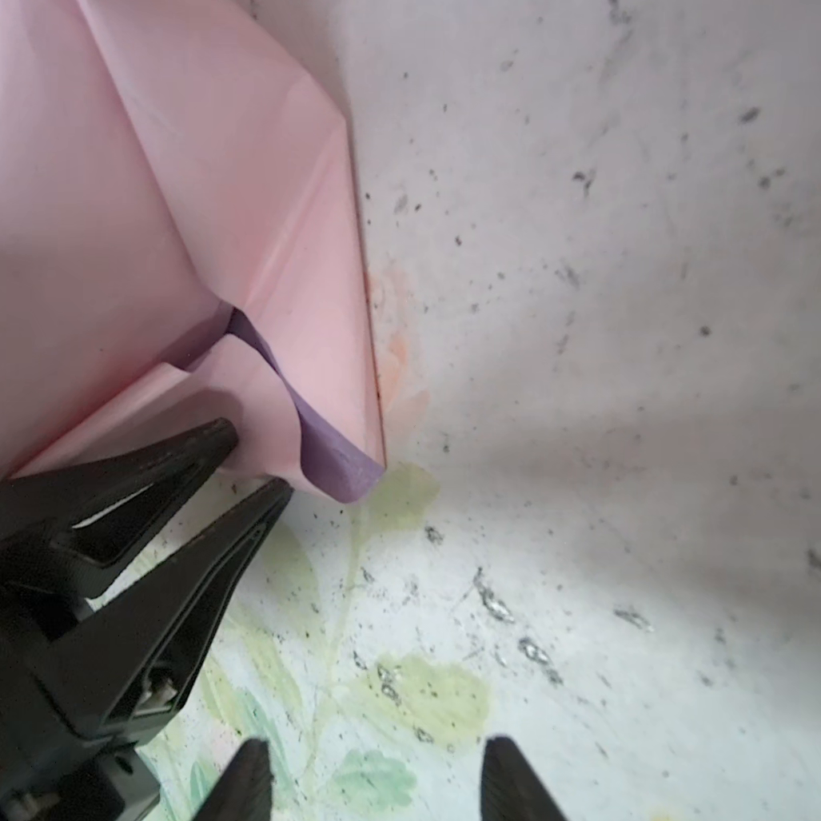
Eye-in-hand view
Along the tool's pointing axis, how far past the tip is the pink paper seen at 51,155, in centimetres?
approximately 7.0 cm
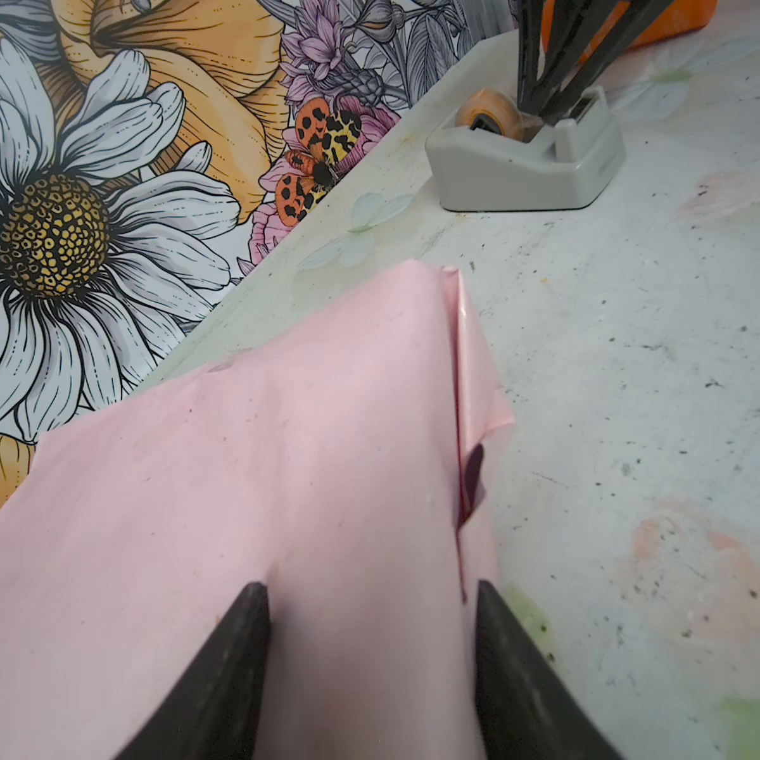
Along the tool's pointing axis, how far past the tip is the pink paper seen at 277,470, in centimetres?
approximately 2.9 cm
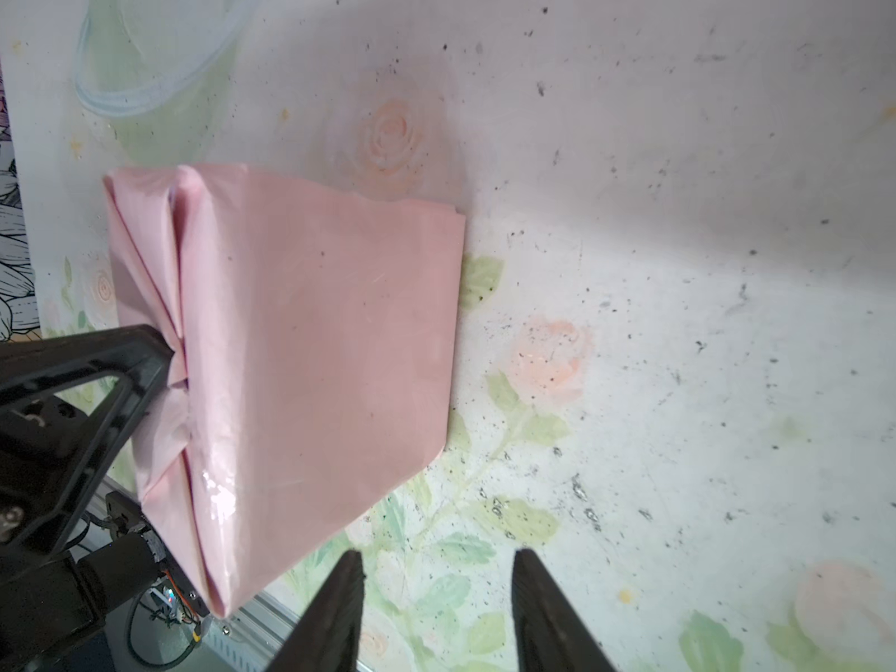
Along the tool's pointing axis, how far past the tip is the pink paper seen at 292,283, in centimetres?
approximately 5.7 cm
